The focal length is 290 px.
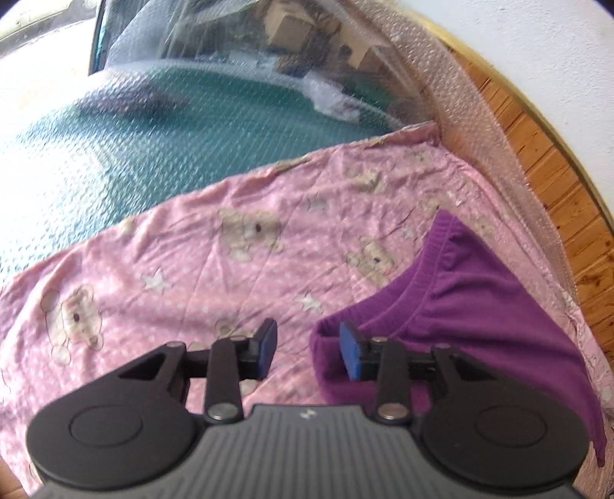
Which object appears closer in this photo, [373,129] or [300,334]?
[300,334]

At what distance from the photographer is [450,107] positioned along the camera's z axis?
1.247 ft

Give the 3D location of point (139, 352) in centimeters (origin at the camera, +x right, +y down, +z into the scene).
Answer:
(-12.6, 6.8, 17.8)

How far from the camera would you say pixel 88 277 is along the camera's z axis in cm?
18.2

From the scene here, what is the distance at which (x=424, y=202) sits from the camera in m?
0.418

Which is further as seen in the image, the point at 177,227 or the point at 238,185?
the point at 238,185

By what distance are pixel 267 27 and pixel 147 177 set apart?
14.01 inches

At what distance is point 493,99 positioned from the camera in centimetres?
41.1

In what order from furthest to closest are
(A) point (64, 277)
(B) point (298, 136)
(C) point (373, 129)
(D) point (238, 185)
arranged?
(C) point (373, 129) > (B) point (298, 136) > (D) point (238, 185) > (A) point (64, 277)

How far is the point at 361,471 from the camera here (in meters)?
0.042

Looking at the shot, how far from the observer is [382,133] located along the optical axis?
1.608 feet

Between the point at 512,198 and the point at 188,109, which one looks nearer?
the point at 188,109

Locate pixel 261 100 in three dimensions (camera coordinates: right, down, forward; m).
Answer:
(-0.074, -0.251, 0.396)

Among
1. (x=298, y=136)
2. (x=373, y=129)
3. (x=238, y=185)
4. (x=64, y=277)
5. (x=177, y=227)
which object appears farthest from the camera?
(x=373, y=129)

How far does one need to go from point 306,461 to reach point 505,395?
0.054 m

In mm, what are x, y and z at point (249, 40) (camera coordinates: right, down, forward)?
(-106, -398, 397)

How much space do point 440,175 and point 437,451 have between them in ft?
1.773

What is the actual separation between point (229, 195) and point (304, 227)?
83 millimetres

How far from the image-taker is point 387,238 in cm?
34.3

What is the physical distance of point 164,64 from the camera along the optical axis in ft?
1.049

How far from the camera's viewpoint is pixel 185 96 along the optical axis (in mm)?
329

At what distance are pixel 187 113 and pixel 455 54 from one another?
50.9cm

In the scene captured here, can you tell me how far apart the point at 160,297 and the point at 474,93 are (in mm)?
516
